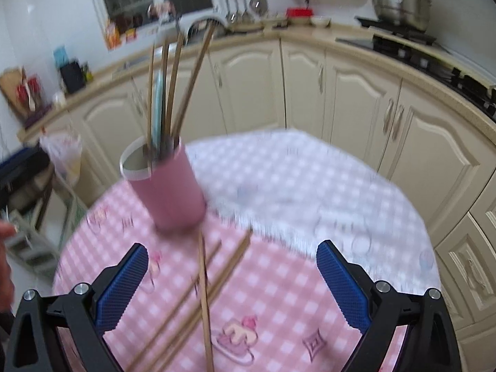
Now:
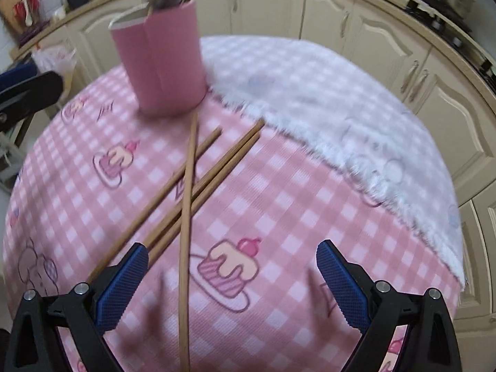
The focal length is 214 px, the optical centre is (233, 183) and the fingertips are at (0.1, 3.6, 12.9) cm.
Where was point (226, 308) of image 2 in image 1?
[238, 363]
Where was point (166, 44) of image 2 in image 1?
[169, 188]
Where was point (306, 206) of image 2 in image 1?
[288, 290]
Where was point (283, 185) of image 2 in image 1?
[269, 278]
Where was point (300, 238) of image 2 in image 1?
[285, 312]
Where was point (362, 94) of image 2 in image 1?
[333, 176]
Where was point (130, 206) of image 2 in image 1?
[164, 303]
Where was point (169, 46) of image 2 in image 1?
[171, 188]
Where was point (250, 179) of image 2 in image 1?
[246, 277]
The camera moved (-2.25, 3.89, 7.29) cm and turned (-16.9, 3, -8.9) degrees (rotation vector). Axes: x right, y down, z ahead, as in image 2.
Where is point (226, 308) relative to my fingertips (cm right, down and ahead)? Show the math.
Match in image 1: (238, 363)
Lens distortion: too large to triangulate
Depth ≈ 12.3 cm
Right of the camera ≈ -0.4 cm
Down from the camera ≈ 8.2 cm
From the fingertips = (right, down, depth) − fingertips = (-0.4, 8.2, 12.3) − (0.1, 3.6, 12.9) = (-0.5, 4.6, -0.6) cm
Would closing now pinch that exact spot? no
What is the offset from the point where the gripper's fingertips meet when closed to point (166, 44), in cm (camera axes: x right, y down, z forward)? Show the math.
Match in image 1: (169, 188)
Lens distortion: too large to triangulate
Depth ≈ 13.9 cm
Right of the camera ≈ -5.4 cm
Down from the camera ≈ -11.1 cm
From the fingertips = (right, down, depth) − fingertips = (-5.4, -11.1, 13.9) − (0.1, 3.6, 12.9) = (-5.5, -14.7, 1.0) cm
Would closing now pinch that exact spot? no
